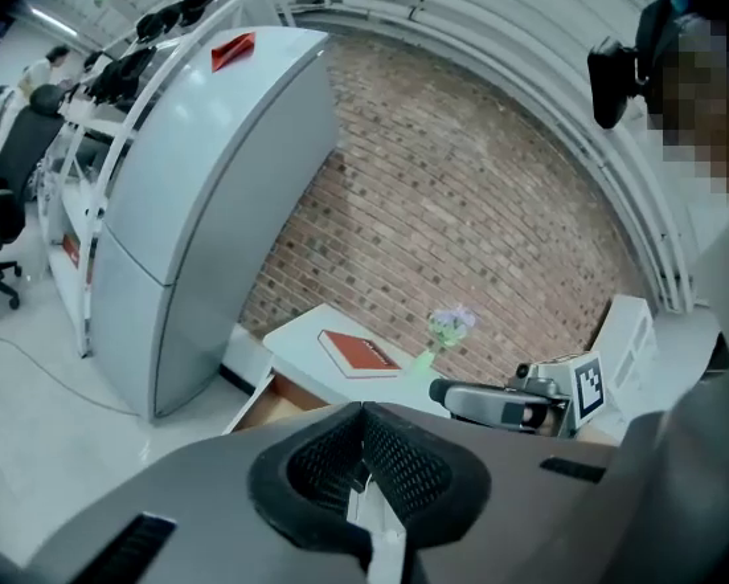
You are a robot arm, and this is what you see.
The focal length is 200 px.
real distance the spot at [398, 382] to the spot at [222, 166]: 863 millimetres
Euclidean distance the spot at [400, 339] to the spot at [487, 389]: 941 millimetres
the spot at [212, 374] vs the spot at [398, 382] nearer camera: the spot at [398, 382]
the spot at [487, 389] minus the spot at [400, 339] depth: -921 millimetres
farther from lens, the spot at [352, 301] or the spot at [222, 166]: the spot at [352, 301]
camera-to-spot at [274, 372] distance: 522 millimetres
